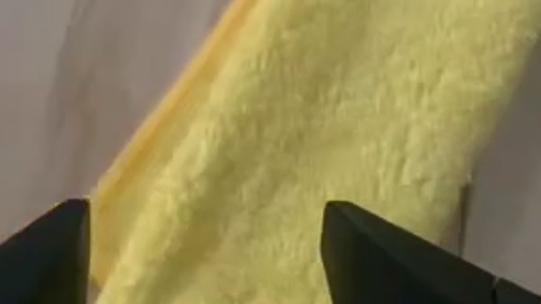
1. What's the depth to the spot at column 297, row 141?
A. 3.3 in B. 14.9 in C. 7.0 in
C.
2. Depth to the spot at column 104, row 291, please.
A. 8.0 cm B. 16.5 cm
B.
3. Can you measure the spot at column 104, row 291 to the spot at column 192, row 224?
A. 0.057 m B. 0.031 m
B.
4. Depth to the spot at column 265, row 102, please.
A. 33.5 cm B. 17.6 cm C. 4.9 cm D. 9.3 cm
B.
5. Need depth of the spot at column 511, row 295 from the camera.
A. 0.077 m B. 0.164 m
A.
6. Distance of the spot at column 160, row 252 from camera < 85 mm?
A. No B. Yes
A.
